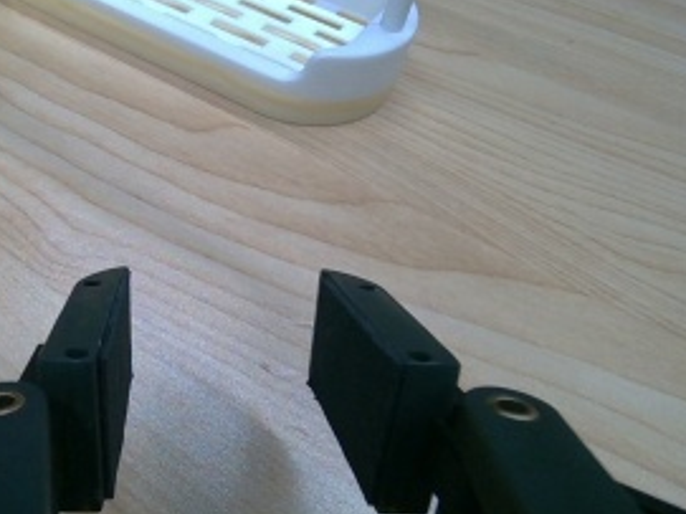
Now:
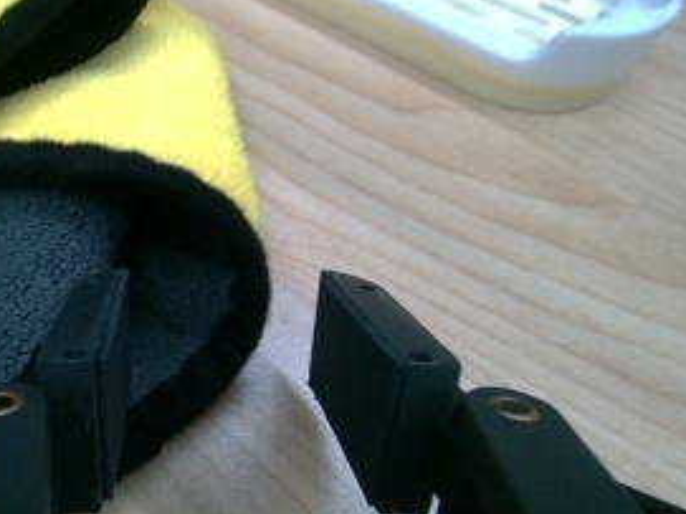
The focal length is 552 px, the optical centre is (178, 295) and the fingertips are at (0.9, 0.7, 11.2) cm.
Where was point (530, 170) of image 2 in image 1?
[304, 176]
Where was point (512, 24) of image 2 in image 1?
[289, 50]
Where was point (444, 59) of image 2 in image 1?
[232, 83]
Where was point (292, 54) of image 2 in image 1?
[100, 86]
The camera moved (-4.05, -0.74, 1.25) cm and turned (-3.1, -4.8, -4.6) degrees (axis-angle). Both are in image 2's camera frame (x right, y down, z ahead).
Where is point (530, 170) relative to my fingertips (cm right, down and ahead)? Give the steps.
In image 1: (304, 176)
Lens distortion: small
Corrected for the turn = (304, 176) rotated by (3.1, 4.8, 4.6) degrees = (366, 154)
Parallax in x = 366 - 530 = -164 px
Pixels from centre = 366 - 178 = 188 px
Depth = (focal length * move right - pixels from centre * move ahead) / parallax = (552 * (-4.05) - 188 * 1.25) / (-164) = (-2235.6 - 235) / (-164) = -2470.6 / (-164) = 15.1 cm
Right of the camera = (x - centre x) * depth / focal length = (530 - 178) * 15.1 / 552 = 9.6 cm
Down from the camera = (y - centre y) * depth / focal length = (170 - 295) * 15.1 / 552 = -3.4 cm
From the fingertips = (right, down, depth) - fingertips = (9.6, -3.4, 15.1) - (0.9, 0.7, 11.2) = (8.7, -4.1, 3.9) cm
Between the fingers? no
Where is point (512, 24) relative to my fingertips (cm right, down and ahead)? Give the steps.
In image 1: (289, 50)
Lens distortion: small
Corrected for the turn = (289, 50) rotated by (3.1, 4.8, 4.6) degrees = (363, 19)
Parallax in x = 363 - 512 = -149 px
Pixels from centre = 363 - 178 = 185 px
Depth = (focal length * move right - pixels from centre * move ahead) / parallax = (552 * (-4.05) - 185 * 1.25) / (-149) = (-2235.6 - 231.25) / (-149) = -2466.85 / (-149) = 16.6 cm
Right of the camera: about 10.2 cm
Down from the camera: about -8.3 cm
From the fingertips = (right, down, depth) - fingertips = (10.2, -8.3, 16.6) - (0.9, 0.7, 11.2) = (9.3, -9.0, 5.4) cm
Between the fingers? no
